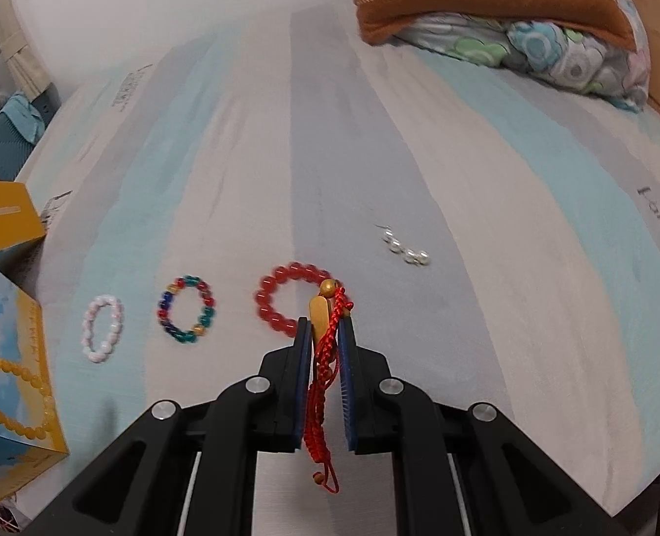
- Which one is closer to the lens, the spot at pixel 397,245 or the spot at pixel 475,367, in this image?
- Going with the spot at pixel 475,367.
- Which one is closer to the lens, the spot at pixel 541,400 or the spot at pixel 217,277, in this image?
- Going with the spot at pixel 541,400.
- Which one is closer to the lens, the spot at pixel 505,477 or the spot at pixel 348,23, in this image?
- Going with the spot at pixel 505,477.
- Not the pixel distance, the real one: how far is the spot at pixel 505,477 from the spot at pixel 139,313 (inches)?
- Around 12.5 in.
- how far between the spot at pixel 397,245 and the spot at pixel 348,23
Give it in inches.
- Looks like 30.3 in.
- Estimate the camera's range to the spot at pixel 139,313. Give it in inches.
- Depth: 10.3 in.
